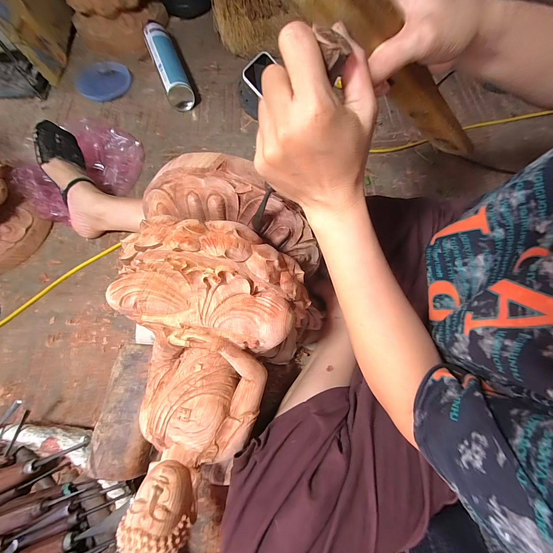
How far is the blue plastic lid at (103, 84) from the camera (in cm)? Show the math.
Opposite edges: (75, 81), (132, 81)
Physical size ≈ 15.4 cm
Apparent size = 132 − 75 = 57 px
Focal length ≈ 260 px
Distance from the camera = focal length × physical size / apparent size = 260 × 15.4 / 57 = 70.2 cm
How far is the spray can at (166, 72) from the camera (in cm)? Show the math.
Opposite edges: (152, 21), (187, 111)
Physical size ≈ 25.2 cm
Apparent size = √((187 − 152)² + (111 − 21)²) = 97 px
Distance from the camera = focal length × physical size / apparent size = 260 × 25.2 / 97 = 67.5 cm
